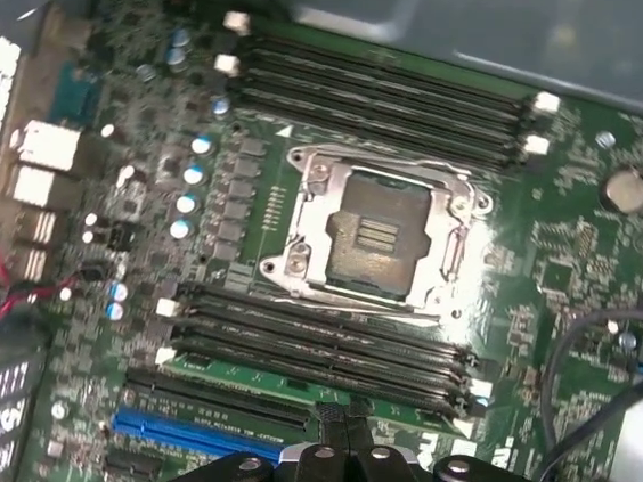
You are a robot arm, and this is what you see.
In this picture, how far from the camera is the point at (x=504, y=81)? Round it.
About 22 cm.
How far does the camera sit from the point at (x=474, y=302)? Round it.
About 22 cm.
What's the z-distance of the ram at (x=265, y=376) from the camera? Round it.
About 20 cm.
How far from the point at (x=95, y=479) is the processor socket at (x=380, y=230)? Round it.
About 19 cm.
